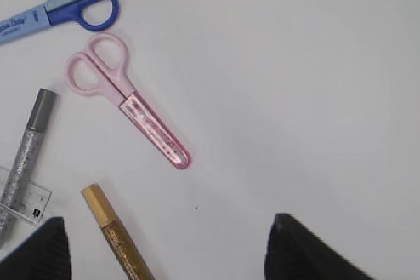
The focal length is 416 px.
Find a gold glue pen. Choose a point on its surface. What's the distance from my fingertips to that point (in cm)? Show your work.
Where the fingertips would meet: pixel (165, 227), depth ≈ 12.1 cm
Gold glue pen: pixel (134, 261), depth ≈ 30.7 cm
Forward = object depth - fingertip depth = 30.7 - 12.1 = 18.6 cm
Right of the fingertips ≈ -2.4 cm
Down from the fingertips ≈ 6.4 cm
Distance = √(forward² + right² + down²) = √(18.6² + (-2.4)² + 6.4²) = 19.8 cm
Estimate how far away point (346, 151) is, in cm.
29.8
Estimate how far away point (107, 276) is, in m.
0.320
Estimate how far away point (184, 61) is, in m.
0.315
